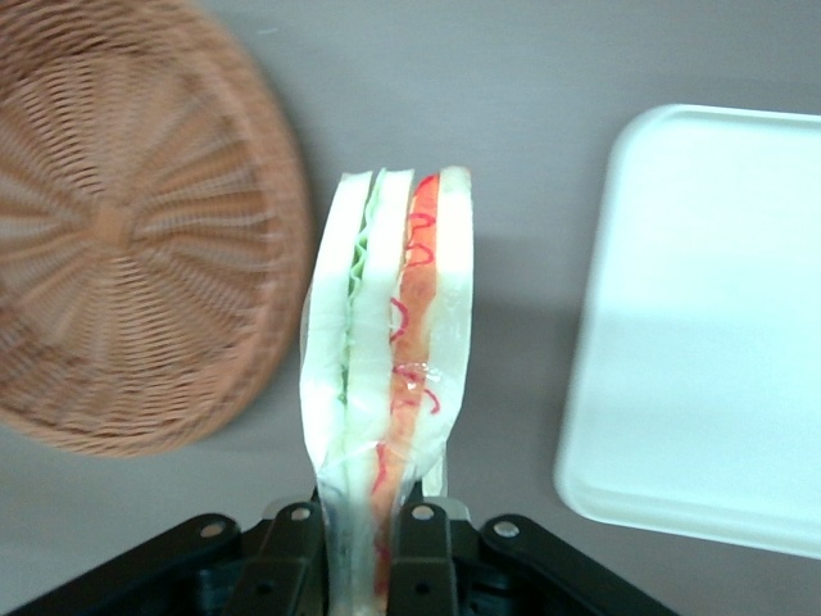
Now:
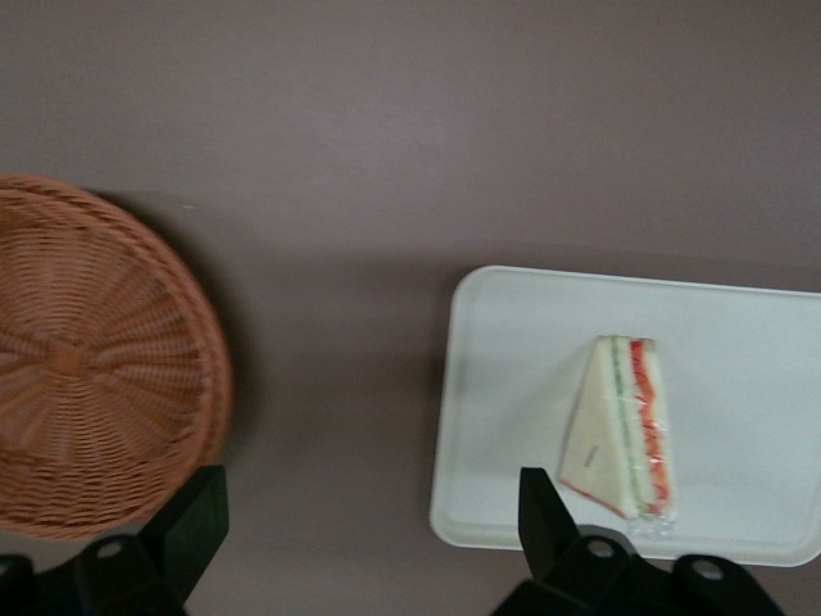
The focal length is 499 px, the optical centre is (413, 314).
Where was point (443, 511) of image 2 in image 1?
[575, 471]
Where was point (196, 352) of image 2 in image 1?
[267, 223]
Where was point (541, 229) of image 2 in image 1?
[763, 53]
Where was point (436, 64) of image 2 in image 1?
out of view
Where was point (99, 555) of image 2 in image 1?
on the gripper
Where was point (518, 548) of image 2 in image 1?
[681, 534]
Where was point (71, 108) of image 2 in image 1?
out of view
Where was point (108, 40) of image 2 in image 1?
out of view
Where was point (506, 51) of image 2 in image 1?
out of view
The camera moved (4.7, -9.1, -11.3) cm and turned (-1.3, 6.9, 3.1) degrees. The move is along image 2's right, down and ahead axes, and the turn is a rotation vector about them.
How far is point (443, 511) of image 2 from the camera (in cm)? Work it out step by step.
Same point in image 1: (575, 471)
Lens distortion: small
Without the rotation = (575, 471) rotated by (1.3, -6.9, -3.1) degrees = (518, 447)
Disparity in x = 518 - 443 = 75 px
Pixels from centre = 518 - 413 = 105 px
Depth = (focal length * move right - pixels from centre * move ahead) / disparity = (499 * 4.7 - 105 * (-11.3)) / 75 = (2345.3 - (-1186.5)) / 75 = 3531.8 / 75 = 47.1 cm
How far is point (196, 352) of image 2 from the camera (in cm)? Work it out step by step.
Same point in image 1: (267, 223)
Lens distortion: small
Without the rotation = (267, 223) rotated by (1.3, -6.9, -3.1) degrees = (193, 217)
Disparity in y = 217 - 352 = -135 px
Pixels from centre = 217 - 314 = -97 px
Depth = (focal length * move down - pixels from centre * move ahead) / disparity = (499 * (-9.1) - (-97) * (-11.3)) / (-135) = (-4540.9 - 1096.1) / (-135) = -5637 / (-135) = 41.8 cm
